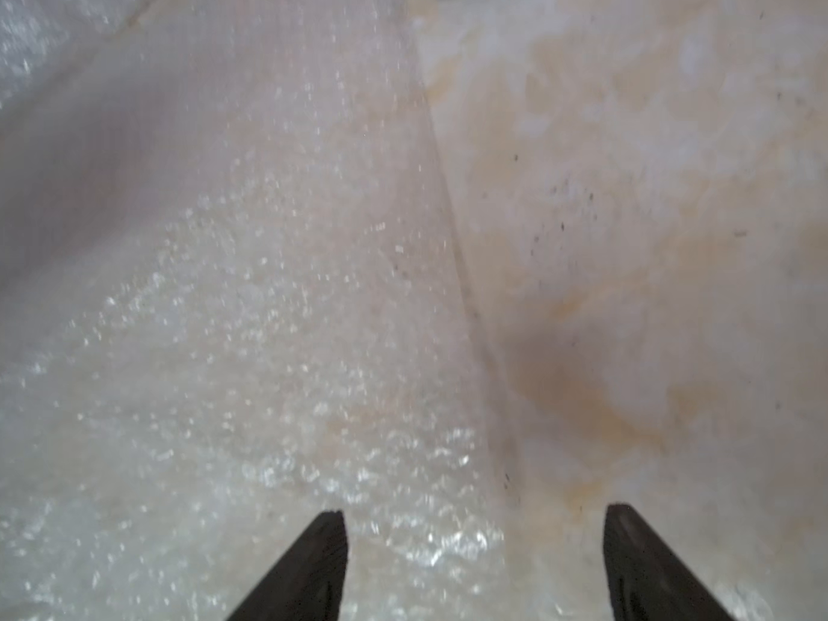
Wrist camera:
[request] Camera distance of the bubble wrap sheet at pixel (220, 372)? I need it in cm. Just the number.
[reply] 21.0
[request] How far must the arm move sideways so the gripper is aligned with the bubble wrap sheet at pixel (220, 372)? I need it in cm. Just the number. Positive means right.
[reply] -13.2
